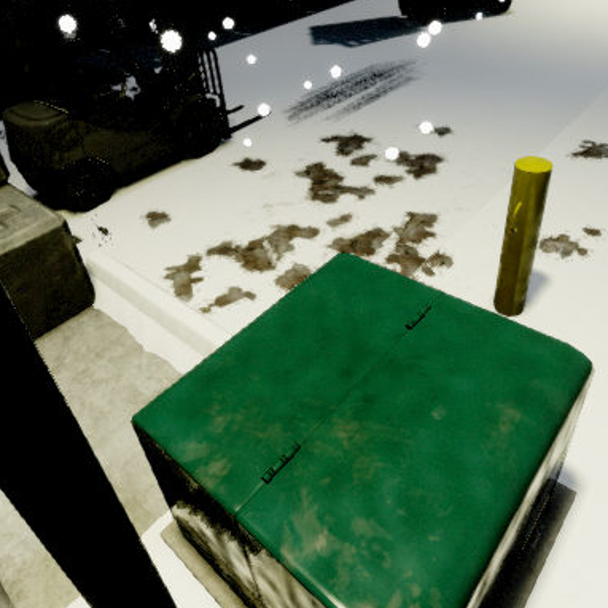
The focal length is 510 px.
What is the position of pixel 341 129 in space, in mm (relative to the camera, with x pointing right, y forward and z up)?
(523, 6990, 2494)

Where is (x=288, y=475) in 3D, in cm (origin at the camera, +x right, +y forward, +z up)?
(-6, 183, -57)

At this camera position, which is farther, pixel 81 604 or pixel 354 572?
pixel 81 604

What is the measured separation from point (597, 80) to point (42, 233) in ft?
26.2

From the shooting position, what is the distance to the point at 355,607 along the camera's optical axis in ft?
5.03

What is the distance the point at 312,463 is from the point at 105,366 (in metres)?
2.78

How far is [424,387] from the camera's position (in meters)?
2.05

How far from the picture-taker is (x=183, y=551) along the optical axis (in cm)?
269

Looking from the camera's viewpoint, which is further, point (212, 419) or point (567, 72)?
point (567, 72)

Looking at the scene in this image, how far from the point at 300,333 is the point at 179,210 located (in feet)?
12.4

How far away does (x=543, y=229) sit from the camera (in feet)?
14.8

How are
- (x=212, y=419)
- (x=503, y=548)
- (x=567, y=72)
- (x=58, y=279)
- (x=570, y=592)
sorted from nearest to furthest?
(x=503, y=548) < (x=212, y=419) < (x=570, y=592) < (x=58, y=279) < (x=567, y=72)

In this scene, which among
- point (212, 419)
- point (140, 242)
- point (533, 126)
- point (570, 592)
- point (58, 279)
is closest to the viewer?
point (212, 419)

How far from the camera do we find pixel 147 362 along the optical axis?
13.5ft

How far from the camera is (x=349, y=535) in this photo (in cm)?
167

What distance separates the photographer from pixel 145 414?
6.82 feet

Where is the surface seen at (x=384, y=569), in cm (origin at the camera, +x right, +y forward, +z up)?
(23, 160, -75)

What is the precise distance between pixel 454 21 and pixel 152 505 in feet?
39.1

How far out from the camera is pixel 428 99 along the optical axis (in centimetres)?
757

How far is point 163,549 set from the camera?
276 centimetres

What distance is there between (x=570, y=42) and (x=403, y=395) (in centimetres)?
995

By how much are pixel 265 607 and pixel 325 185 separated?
14.6 ft

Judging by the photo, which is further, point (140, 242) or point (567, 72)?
point (567, 72)
